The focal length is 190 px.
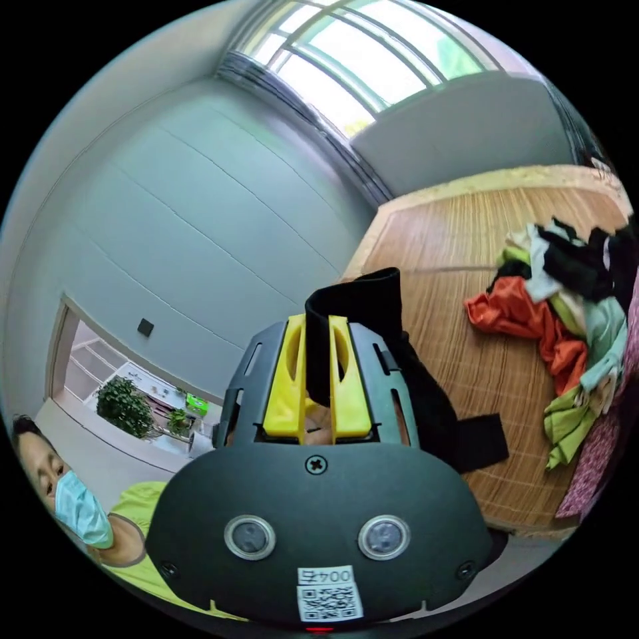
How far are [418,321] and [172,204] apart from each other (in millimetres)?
2533

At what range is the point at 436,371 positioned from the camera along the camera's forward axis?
0.67 meters

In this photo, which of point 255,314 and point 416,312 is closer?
point 416,312

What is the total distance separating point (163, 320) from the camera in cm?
152.5

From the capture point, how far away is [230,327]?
1.90 m

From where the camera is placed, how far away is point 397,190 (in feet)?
7.65

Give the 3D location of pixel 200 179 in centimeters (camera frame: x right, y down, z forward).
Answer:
(-140.9, -170.9, 148.7)

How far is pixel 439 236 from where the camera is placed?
1.02m

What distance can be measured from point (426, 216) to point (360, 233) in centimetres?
172.8

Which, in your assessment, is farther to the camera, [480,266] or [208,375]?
[208,375]

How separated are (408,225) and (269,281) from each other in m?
1.55

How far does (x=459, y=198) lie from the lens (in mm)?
1044

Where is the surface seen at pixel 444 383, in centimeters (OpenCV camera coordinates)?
(49.4, 22.7, 62.8)

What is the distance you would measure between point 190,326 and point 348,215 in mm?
2705

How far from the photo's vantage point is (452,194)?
1.13m

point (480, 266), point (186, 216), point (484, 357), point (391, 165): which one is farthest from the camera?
point (391, 165)

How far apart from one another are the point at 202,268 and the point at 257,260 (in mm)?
621

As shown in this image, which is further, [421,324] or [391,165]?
[391,165]

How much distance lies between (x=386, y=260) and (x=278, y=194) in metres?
1.78

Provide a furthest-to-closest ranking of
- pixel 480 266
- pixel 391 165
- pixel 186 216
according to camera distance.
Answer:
pixel 391 165 → pixel 186 216 → pixel 480 266

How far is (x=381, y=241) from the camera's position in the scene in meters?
1.46

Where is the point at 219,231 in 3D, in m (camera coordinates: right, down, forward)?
(-1.126, -1.044, 1.715)

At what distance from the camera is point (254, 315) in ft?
6.62
